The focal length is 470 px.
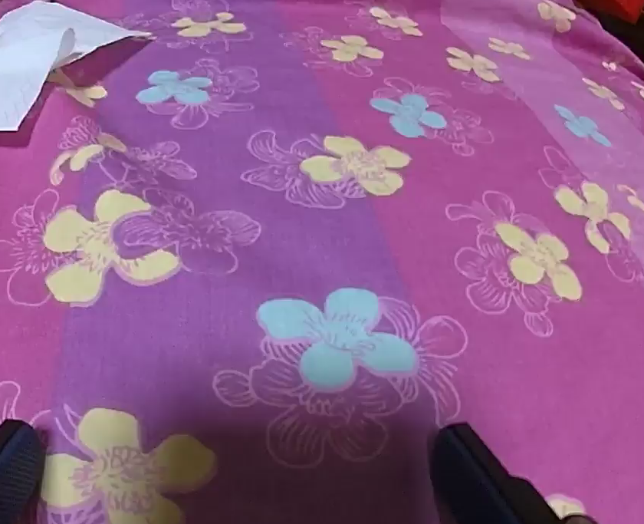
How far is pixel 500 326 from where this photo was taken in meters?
0.151

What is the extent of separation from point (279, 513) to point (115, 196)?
0.385 feet

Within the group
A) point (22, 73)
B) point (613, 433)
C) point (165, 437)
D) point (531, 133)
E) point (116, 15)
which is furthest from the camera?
point (116, 15)

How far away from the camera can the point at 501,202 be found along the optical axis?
7.60 inches

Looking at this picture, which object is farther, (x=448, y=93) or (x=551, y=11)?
(x=551, y=11)

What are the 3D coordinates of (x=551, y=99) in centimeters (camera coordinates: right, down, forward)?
(15.8, -10.9, 27.7)

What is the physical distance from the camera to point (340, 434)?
0.389 feet

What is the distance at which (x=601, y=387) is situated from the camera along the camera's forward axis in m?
0.141

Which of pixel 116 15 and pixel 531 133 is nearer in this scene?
pixel 531 133

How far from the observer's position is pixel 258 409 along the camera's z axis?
11.9cm

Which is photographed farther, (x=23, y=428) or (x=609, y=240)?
(x=609, y=240)

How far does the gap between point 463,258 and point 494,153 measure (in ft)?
0.261

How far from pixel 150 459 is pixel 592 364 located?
0.148m

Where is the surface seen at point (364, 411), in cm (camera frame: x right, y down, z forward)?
(1.2, 4.0, 12.4)

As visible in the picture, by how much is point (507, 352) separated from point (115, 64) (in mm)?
236

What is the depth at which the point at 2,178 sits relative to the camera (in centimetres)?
15.3

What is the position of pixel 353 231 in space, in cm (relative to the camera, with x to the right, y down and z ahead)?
(1.1, -1.1, 16.6)

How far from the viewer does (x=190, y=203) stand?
0.527ft

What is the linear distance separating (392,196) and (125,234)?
10.1 cm

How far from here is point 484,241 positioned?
0.176m

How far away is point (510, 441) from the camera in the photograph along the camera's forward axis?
0.408 feet

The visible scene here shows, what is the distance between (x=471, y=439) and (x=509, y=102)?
0.223m

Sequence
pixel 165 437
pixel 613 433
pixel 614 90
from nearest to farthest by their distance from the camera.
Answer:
1. pixel 165 437
2. pixel 613 433
3. pixel 614 90
